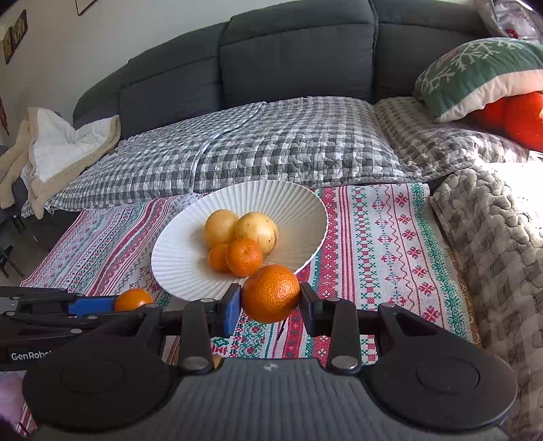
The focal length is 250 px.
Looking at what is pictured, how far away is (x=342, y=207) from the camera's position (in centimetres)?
32.1

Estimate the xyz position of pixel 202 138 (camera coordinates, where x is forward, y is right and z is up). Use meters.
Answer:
(0.528, -0.151, 0.207)

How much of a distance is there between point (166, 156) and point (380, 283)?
479 millimetres

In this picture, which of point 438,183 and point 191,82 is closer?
point 438,183

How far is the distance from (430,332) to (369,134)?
431 mm

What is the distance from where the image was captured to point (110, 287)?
30.1 centimetres

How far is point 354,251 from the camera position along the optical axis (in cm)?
26.7

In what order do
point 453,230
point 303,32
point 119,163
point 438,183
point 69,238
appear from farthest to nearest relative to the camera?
point 303,32, point 119,163, point 69,238, point 438,183, point 453,230

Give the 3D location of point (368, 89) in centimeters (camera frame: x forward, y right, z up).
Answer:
(68.3, 32.1, 45.9)

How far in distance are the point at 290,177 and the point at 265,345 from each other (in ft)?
0.857

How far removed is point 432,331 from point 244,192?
0.322 meters

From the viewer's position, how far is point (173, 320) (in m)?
0.088

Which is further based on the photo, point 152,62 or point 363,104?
point 152,62

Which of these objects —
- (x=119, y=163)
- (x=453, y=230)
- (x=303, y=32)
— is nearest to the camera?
(x=453, y=230)

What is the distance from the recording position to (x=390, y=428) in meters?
0.033

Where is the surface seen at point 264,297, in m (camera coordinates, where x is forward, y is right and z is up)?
(0.124, -0.003, -0.034)

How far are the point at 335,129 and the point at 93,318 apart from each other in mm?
463

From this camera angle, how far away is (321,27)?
2.024 ft

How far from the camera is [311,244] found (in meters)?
0.245

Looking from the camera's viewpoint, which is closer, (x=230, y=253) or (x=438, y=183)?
(x=230, y=253)

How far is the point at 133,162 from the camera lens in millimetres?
549

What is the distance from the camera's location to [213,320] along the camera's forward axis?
0.096m

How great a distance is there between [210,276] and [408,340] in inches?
9.15
